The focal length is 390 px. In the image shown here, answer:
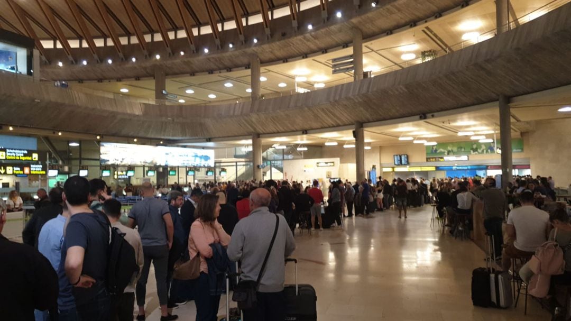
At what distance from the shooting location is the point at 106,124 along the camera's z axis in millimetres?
20625

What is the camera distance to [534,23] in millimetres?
10336

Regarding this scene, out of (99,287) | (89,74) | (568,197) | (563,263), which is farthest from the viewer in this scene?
(89,74)

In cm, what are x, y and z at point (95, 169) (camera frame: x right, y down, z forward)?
(-1062, 50, 2180)

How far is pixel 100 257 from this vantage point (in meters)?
2.50

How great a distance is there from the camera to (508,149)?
14.0m

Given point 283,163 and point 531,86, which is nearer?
point 531,86

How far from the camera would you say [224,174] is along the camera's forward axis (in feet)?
90.8

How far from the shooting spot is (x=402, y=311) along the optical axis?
505 cm

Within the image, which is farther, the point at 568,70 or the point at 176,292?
the point at 568,70

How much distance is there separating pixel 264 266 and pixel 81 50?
2667cm

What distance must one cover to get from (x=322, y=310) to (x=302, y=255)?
3587 millimetres

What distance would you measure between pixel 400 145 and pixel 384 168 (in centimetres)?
256

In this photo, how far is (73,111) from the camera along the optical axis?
1822 cm

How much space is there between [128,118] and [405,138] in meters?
16.4

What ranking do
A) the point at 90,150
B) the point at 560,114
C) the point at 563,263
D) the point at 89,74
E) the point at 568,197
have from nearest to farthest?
the point at 563,263 → the point at 568,197 → the point at 560,114 → the point at 90,150 → the point at 89,74

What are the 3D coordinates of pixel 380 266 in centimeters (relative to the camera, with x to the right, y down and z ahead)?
(184, 205, 752)

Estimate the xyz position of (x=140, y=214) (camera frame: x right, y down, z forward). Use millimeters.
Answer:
(-1763, 657, 4758)

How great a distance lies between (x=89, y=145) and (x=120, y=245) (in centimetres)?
2148

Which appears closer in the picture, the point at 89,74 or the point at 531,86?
the point at 531,86

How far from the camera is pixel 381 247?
9516mm

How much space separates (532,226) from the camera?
525 cm

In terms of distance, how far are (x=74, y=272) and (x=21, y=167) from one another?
1771 cm
